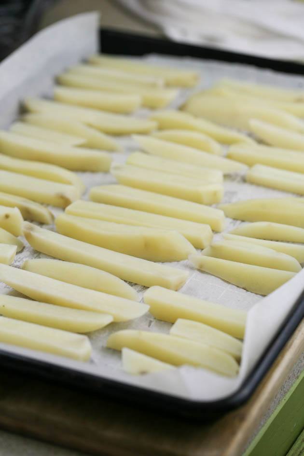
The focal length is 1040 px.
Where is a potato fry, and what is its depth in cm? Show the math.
Location: (104, 259)
Edge pixels: (24, 234), (184, 282)
Span in pixels = √((184 - 24)² + (282 - 234)²) = 167 px
Physical span ≈ 9.5 cm
Distance from the camera = focal length × physical span / span in pixels = 1040 × 9.5 / 167 = 59.2 cm
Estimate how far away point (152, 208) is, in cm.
65.7
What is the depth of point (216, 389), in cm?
48.3
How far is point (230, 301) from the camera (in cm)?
57.8
